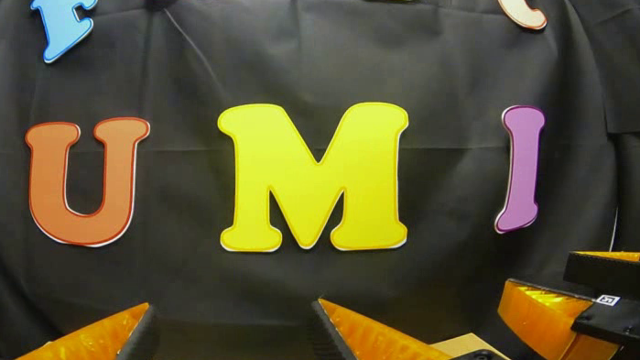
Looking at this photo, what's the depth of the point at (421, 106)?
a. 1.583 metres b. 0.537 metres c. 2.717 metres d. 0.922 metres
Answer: b. 0.537 metres
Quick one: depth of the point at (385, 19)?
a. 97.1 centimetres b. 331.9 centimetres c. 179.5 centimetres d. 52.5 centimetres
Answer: d. 52.5 centimetres
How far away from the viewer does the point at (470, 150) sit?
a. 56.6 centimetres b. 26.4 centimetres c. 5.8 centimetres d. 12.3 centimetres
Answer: a. 56.6 centimetres
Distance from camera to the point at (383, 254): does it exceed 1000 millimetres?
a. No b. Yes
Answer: a. No
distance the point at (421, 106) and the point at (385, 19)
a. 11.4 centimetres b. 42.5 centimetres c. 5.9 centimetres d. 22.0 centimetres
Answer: d. 22.0 centimetres
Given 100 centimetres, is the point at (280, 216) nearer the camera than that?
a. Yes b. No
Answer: a. Yes
